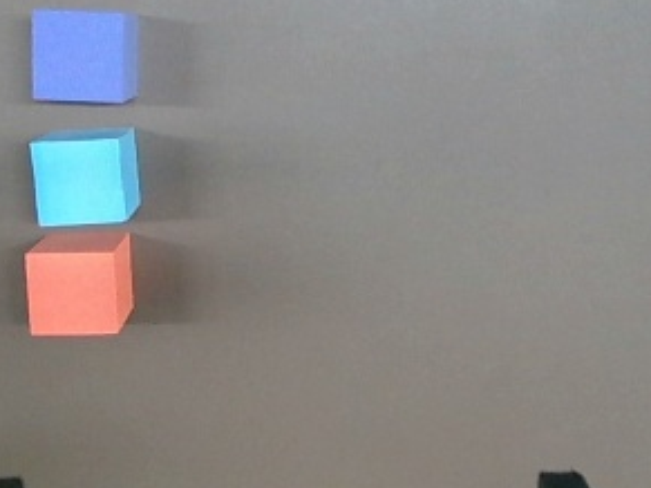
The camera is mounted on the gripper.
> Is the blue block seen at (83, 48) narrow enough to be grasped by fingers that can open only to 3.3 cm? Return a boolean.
false
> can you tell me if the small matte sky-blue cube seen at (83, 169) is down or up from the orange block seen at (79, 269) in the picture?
up
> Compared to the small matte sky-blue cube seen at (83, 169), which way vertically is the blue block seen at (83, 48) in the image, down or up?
up
